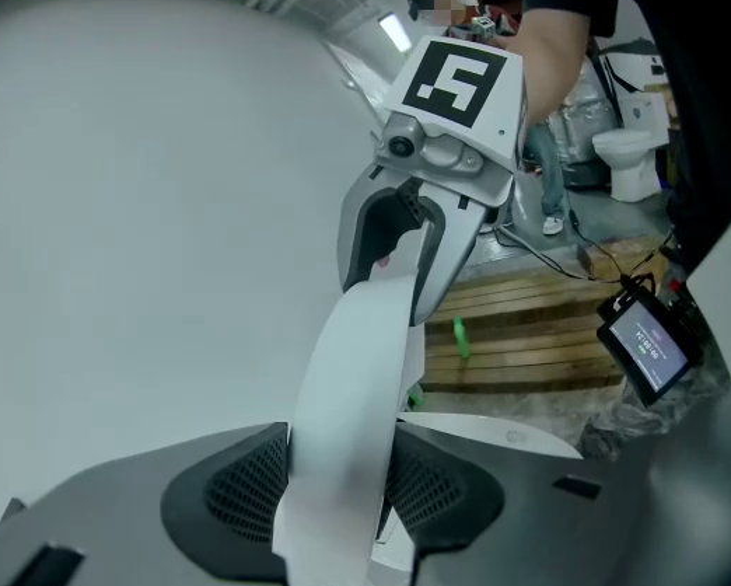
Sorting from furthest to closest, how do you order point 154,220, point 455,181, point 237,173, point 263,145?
point 263,145
point 237,173
point 154,220
point 455,181

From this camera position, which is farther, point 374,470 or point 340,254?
point 340,254

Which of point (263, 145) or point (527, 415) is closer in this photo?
point (263, 145)

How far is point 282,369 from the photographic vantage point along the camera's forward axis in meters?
0.464

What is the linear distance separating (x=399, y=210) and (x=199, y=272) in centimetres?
42.4

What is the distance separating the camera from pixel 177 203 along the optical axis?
348 mm

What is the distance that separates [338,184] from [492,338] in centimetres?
106.2

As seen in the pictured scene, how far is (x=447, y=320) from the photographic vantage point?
46.70 inches

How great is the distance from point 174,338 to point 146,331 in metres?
0.055

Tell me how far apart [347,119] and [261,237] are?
116.7 cm

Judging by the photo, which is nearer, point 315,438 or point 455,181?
point 315,438

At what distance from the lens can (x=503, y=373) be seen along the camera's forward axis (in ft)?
2.826

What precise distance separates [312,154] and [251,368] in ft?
2.721

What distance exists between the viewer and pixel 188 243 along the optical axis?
360mm

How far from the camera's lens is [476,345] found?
105.2cm

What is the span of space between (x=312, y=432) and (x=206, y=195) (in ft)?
1.868

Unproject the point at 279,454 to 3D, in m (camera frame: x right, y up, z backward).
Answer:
(-0.036, -0.070, -0.071)

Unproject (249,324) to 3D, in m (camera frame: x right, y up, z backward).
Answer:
(-0.265, -0.069, -0.439)

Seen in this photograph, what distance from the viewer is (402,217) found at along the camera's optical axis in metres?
0.182

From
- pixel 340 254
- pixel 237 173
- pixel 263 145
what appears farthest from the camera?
pixel 263 145

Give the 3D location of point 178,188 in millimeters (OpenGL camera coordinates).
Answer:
(-409, 251, -353)

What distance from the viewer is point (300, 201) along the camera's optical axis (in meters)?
0.669

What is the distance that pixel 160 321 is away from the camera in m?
0.286
